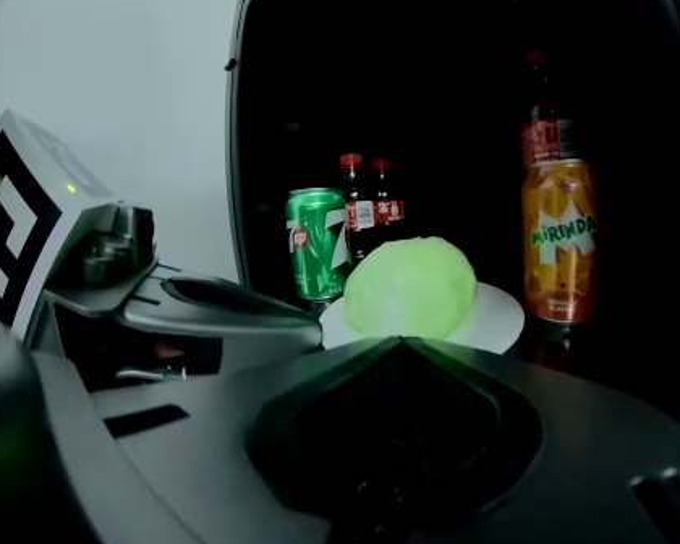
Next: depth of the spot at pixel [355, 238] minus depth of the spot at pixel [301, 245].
4.4 cm
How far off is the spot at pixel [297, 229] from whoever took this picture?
24.1 cm
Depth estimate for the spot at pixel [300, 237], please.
24.2 cm
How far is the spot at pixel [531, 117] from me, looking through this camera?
14.8 cm
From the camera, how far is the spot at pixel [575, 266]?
10.7 cm
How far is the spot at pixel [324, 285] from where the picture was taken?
24.9 cm
